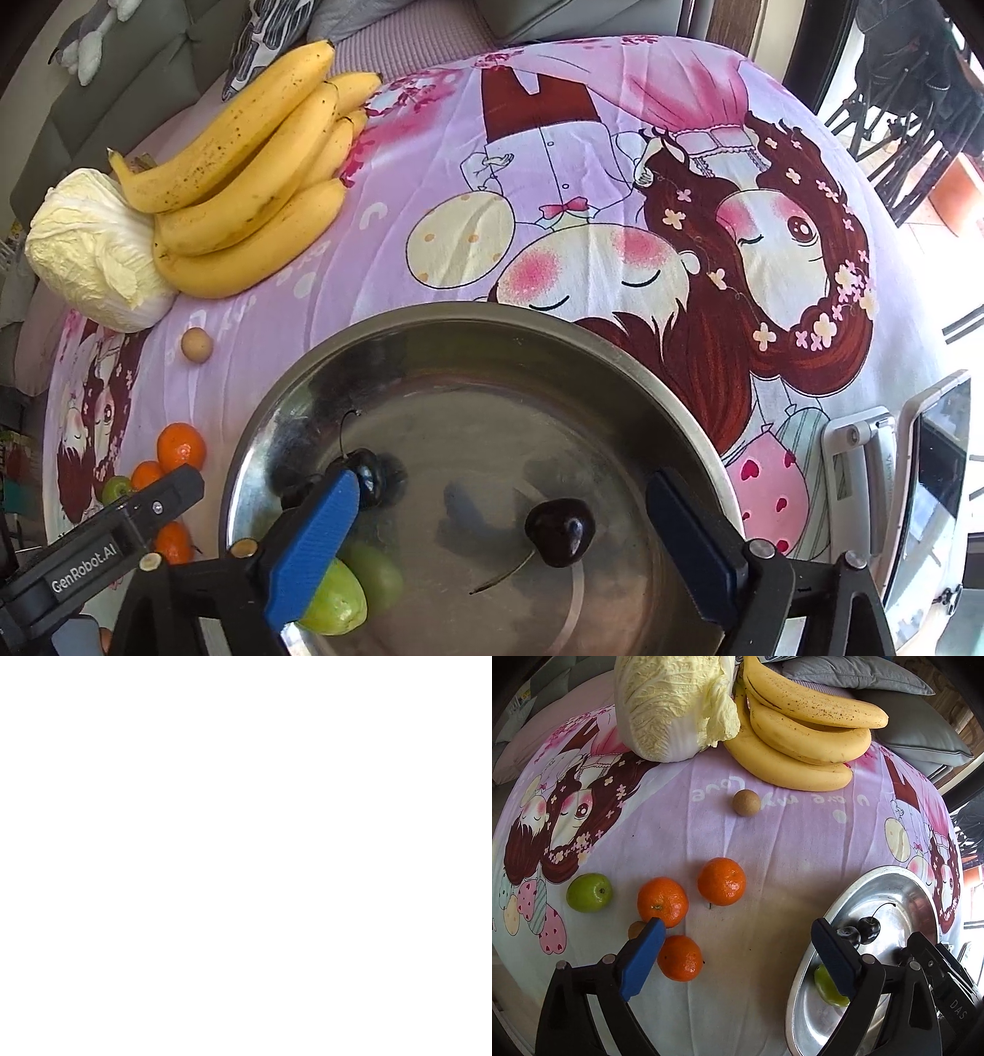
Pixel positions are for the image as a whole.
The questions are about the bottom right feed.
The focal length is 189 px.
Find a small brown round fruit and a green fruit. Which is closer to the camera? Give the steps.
Small brown round fruit: pixel (746, 803), depth ≈ 15.4 cm
Green fruit: pixel (589, 891), depth ≈ 12.2 cm
Compare the depths: 12.2 < 15.4
Answer: green fruit
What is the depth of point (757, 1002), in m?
0.132
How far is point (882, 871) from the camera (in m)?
0.137
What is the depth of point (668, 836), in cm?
16.0
